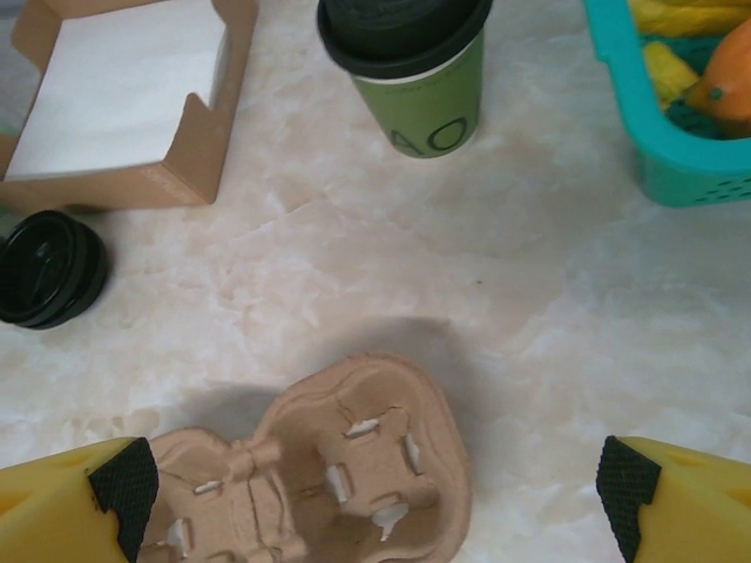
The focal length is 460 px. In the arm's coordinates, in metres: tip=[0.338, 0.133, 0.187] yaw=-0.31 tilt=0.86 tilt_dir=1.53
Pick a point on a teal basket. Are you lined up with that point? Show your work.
Teal basket: at (692, 169)
Spot straight below the gripper: (459, 462)
Gap right in the picture ≈ 0.100 m
Gap up in the picture ≈ 0.099 m
Picture right, in the arm's axes = (cos(yaw), sin(yaw)) = (cos(-0.31), sin(-0.31)) = (0.952, -0.305)
Picture up, in the arm's axes = (-sin(yaw), cos(yaw)) = (0.305, 0.952)
Move = gap right × picture right + gap up × picture up = 0.100 × (0.952, -0.305) + 0.099 × (0.305, 0.952) = (0.125, 0.064) m
Goal = tip + move = (0.338, 0.133) + (0.125, 0.064) = (0.463, 0.197) m
Length of the move = √(0.125² + 0.064²) = 0.140 m
Lined up (within 0.02 m)? 0.140 ≥ 0.02, so no
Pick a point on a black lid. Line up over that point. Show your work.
Black lid: at (373, 38)
Spot straight below the gripper: (459, 462)
Gap right in the picture ≈ -0.017 m
Gap up in the picture ≈ 0.181 m
Picture right, in the arm's axes = (cos(yaw), sin(yaw)) = (cos(-0.31), sin(-0.31)) = (0.952, -0.305)
Picture up, in the arm's axes = (-sin(yaw), cos(yaw)) = (0.305, 0.952)
Move = gap right × picture right + gap up × picture up = -0.017 × (0.952, -0.305) + 0.181 × (0.305, 0.952) = (0.039, 0.177) m
Goal = tip + move = (0.338, 0.133) + (0.039, 0.177) = (0.377, 0.310) m
Length of the move = √(0.039² + 0.177²) = 0.181 m
Already lined up (within 0.02 m)? 0.181 ≥ 0.02, so no
